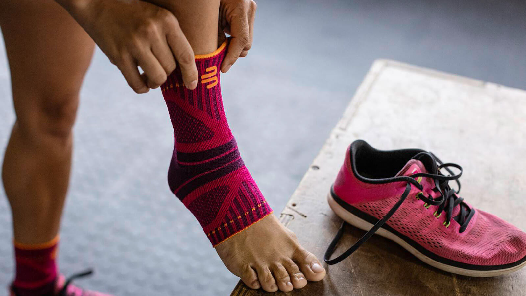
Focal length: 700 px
**Question:** Need depth of the pink ankle sock located at (210, 156) from the camera. (Unit: m)
**Answer:** 0.786m.

